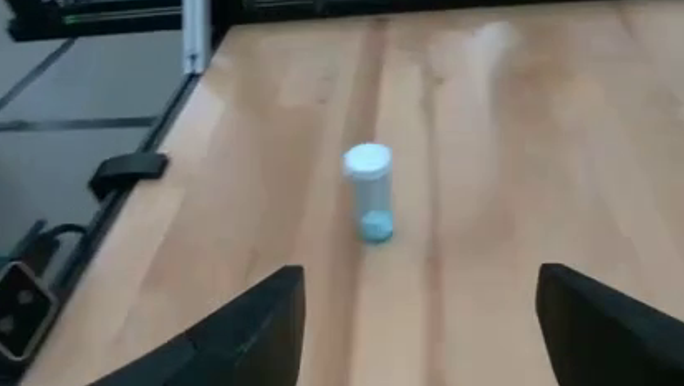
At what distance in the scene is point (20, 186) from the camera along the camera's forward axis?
77.53 inches

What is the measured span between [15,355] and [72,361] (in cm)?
2.8

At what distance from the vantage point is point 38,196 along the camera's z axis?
6.239ft

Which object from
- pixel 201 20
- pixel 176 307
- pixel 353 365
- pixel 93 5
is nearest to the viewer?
pixel 353 365

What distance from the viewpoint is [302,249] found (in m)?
0.35

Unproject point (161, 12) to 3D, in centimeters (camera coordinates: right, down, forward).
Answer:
(-21.2, -21.3, 64.3)

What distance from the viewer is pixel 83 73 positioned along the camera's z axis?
2597 mm

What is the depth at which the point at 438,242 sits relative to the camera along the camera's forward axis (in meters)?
0.34

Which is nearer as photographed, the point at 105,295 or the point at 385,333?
the point at 385,333

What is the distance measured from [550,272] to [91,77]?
2.79m

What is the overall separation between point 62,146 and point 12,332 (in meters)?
2.06

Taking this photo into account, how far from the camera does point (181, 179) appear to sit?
422mm

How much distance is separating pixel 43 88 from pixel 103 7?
2.16 metres

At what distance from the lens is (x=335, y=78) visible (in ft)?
1.67

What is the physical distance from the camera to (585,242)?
0.32 m

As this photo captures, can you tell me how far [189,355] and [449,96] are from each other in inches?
16.43

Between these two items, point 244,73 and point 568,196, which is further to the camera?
point 244,73

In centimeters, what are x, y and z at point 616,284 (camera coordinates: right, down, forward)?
(15.5, 5.1, 29.3)

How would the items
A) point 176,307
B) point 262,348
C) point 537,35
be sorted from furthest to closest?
point 537,35 → point 176,307 → point 262,348

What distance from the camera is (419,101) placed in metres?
0.46

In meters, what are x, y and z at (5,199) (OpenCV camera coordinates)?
(-1.173, 0.023, 1.922)

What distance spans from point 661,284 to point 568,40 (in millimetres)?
293
